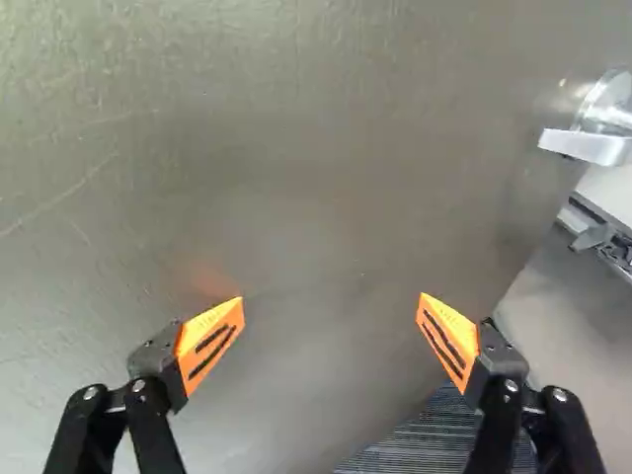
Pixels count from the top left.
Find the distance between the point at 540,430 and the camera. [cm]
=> around 9.9 centimetres
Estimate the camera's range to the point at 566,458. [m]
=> around 0.077 metres
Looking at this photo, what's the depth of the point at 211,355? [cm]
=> around 14.9 centimetres
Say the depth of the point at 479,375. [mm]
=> around 112 millimetres
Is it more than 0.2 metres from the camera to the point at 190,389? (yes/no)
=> no
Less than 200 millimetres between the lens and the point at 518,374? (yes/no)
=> yes
